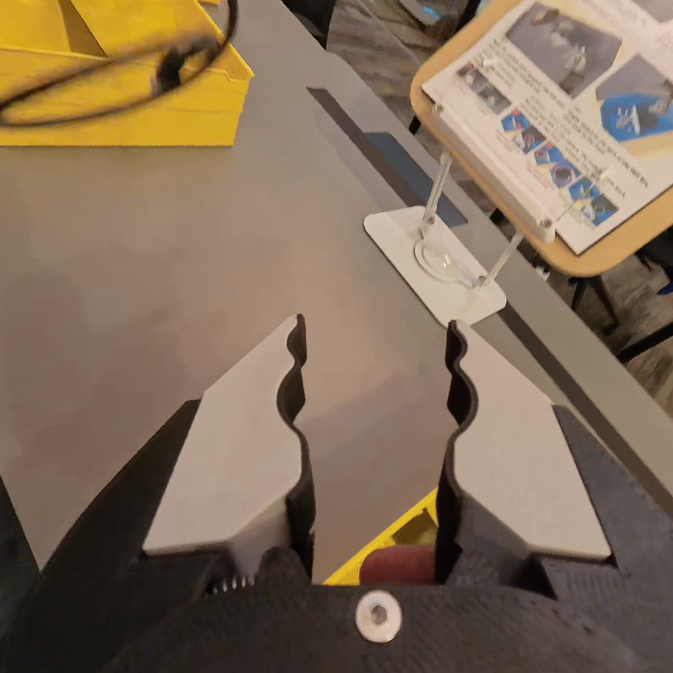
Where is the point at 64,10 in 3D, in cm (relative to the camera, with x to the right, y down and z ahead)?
(-32.5, -39.5, 52.5)

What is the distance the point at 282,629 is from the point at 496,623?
28 millimetres

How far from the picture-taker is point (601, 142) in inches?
15.73

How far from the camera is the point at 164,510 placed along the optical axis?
6.8 centimetres

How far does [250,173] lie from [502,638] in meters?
0.593

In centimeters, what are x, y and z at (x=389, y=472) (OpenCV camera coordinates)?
(5.5, 13.7, 36.8)

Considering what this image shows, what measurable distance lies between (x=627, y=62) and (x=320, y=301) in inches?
17.08

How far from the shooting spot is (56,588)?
0.192 ft

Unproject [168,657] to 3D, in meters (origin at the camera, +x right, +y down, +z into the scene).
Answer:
(-0.020, 0.039, 0.046)

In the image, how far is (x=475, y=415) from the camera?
85 mm

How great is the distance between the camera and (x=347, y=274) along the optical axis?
20.04 inches

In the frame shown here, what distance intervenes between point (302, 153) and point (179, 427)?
24.54 inches

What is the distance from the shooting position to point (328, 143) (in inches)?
26.54

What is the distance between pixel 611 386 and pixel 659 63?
426 mm

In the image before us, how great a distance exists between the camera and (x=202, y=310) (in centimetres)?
40.8

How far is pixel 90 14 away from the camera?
0.552 metres

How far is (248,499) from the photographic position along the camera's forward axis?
69mm

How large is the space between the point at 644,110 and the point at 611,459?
0.501 m
